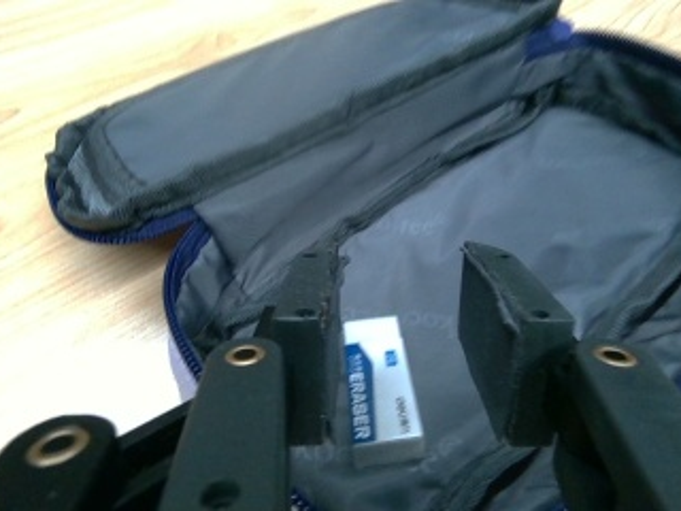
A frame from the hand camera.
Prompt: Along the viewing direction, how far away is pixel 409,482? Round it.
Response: 13 centimeters

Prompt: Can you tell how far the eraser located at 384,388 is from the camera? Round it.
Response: 13 centimeters

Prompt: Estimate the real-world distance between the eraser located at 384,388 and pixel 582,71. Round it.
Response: 17 centimeters

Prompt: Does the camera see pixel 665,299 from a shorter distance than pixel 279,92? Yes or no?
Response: yes

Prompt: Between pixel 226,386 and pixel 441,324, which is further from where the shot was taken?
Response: pixel 441,324

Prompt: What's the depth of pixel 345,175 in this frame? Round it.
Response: 17 centimeters

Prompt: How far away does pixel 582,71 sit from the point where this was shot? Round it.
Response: 20 centimeters

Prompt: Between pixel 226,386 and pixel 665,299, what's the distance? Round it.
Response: 15 centimeters

